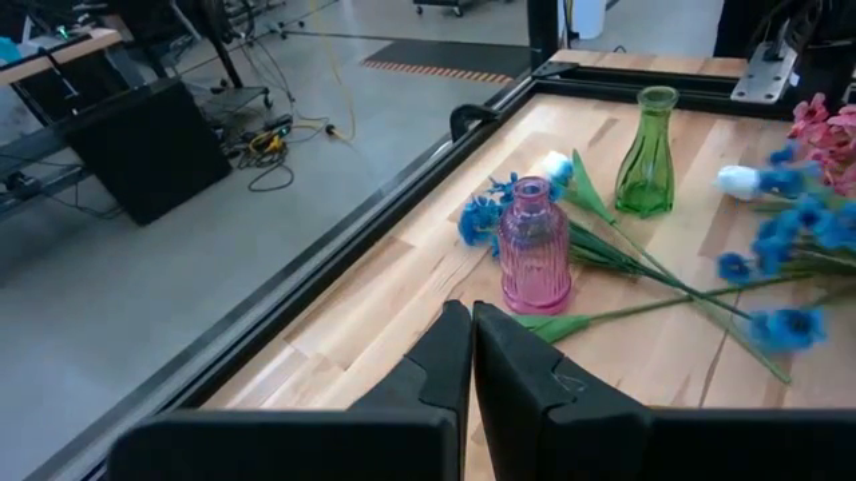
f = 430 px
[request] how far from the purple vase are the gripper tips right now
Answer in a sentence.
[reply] The straight-line distance between the gripper tips and the purple vase is 0.248 m.
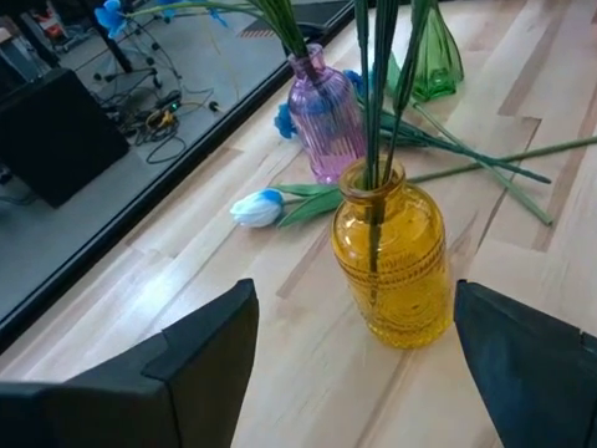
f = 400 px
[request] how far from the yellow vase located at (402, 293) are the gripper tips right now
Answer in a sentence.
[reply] The straight-line distance between the gripper tips and the yellow vase is 0.119 m.
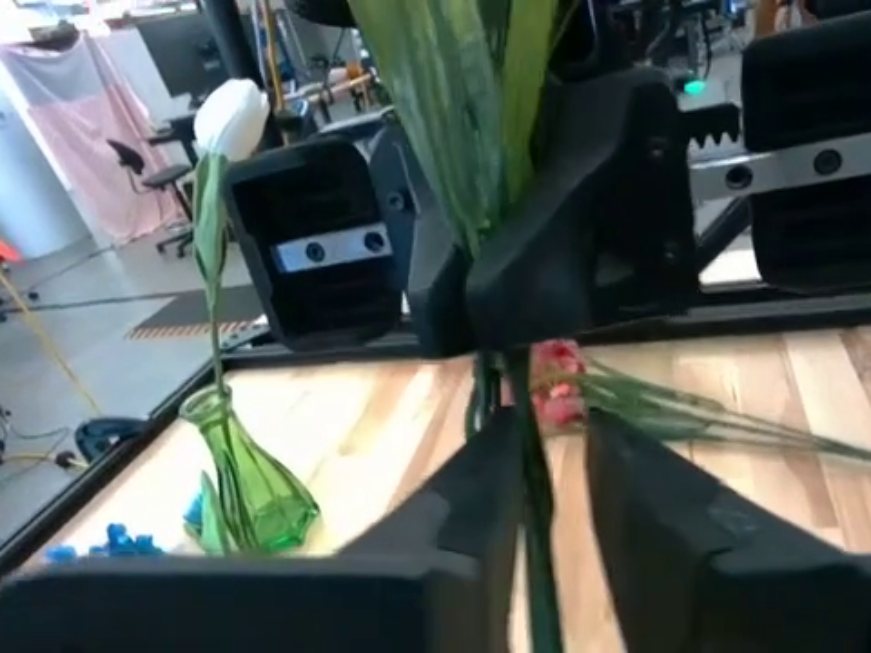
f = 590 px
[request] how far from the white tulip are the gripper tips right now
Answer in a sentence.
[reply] The straight-line distance between the gripper tips and the white tulip is 0.320 m.
